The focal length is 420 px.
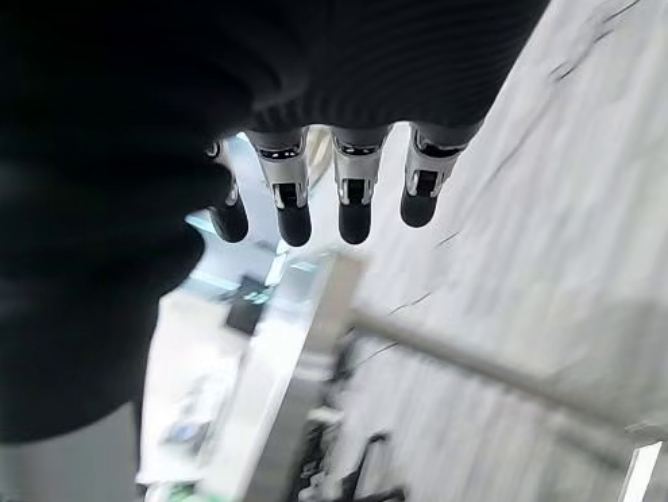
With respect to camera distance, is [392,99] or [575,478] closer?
[392,99]

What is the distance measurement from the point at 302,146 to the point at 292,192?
39 millimetres

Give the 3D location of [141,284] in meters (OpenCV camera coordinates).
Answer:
(-0.027, 0.005, 0.060)

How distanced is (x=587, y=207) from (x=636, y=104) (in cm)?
28.4

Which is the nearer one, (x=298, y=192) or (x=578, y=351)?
(x=298, y=192)

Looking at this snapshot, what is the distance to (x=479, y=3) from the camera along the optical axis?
6.5cm

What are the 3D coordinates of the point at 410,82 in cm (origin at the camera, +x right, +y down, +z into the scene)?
(1.4, -3.1, 8.0)

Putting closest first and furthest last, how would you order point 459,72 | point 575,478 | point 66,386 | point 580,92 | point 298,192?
point 66,386 < point 459,72 < point 298,192 < point 575,478 < point 580,92

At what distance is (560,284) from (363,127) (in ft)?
3.950

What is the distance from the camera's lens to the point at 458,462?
120.2 centimetres

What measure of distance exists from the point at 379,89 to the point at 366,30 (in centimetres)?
1.5

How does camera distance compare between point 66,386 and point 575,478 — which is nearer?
point 66,386

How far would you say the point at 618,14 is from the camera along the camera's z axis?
1.287 metres

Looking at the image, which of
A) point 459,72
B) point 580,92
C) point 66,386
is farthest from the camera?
point 580,92

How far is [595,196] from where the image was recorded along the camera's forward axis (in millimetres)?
1126

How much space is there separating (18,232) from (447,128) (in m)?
0.087

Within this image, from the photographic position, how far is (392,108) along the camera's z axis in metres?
0.088

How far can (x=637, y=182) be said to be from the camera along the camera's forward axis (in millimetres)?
1023

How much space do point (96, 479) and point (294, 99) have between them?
2.93 inches

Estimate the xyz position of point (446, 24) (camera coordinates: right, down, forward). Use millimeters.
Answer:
(18, -35, 68)

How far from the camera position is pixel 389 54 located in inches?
2.85

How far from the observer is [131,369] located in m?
0.066

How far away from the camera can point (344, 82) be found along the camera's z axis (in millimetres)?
77
